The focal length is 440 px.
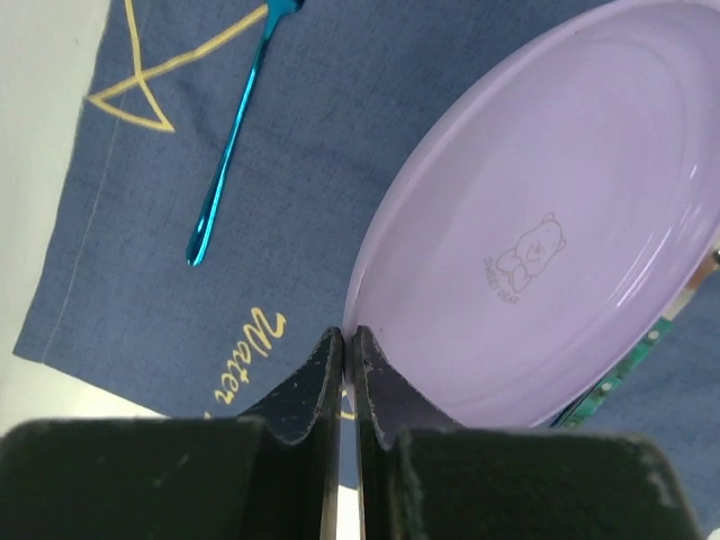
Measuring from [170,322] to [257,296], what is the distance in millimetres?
65

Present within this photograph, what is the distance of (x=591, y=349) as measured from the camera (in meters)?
0.226

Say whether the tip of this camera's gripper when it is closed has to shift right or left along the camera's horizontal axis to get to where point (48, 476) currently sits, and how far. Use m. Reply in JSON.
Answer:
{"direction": "left", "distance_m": 0.019}

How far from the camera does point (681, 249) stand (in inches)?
8.15

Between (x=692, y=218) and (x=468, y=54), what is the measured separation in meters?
0.139

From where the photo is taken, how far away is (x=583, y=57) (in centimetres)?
13.9

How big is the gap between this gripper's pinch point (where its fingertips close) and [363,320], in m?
0.007

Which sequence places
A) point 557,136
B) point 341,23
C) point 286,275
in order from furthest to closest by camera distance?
point 286,275, point 341,23, point 557,136

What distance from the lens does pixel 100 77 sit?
25.0cm

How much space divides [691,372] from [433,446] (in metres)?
0.351

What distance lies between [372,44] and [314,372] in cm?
20.5

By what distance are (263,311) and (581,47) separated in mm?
228

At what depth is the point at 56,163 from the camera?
26.9 cm

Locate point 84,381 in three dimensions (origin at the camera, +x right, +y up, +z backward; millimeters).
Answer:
(-201, -79, -319)

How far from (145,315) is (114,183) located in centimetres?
8.9

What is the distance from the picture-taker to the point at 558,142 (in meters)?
0.157

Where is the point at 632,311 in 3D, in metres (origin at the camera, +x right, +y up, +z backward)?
(0.137, -0.019, -0.219)

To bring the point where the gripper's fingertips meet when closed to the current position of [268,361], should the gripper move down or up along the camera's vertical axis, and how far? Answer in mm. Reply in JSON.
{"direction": "down", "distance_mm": 41}

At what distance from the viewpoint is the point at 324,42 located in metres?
0.241

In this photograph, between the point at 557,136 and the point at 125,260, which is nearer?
the point at 557,136

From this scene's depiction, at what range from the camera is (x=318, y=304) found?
0.291 meters

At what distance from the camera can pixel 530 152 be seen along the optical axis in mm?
154

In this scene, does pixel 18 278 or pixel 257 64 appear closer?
pixel 257 64

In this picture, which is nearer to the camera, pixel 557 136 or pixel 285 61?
pixel 557 136

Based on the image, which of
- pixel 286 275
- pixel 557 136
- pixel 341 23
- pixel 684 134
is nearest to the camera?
pixel 557 136

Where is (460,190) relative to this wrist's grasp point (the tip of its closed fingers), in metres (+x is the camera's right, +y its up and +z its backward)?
(0.037, 0.048, 0.002)

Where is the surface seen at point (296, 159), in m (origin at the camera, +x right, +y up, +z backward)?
(-0.038, 0.068, -0.261)
